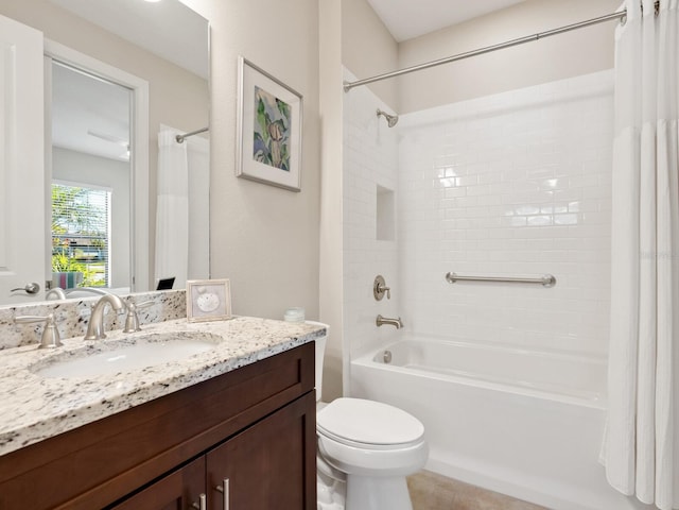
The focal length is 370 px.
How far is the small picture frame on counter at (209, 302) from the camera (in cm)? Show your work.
Edges: (186, 301), (231, 301)
True span ~ 15.6 cm
Apparent span = 231 - 186 = 45 px
Depth = focal length * true span / apparent span = 370 * 15.6 / 45 = 128.3 cm
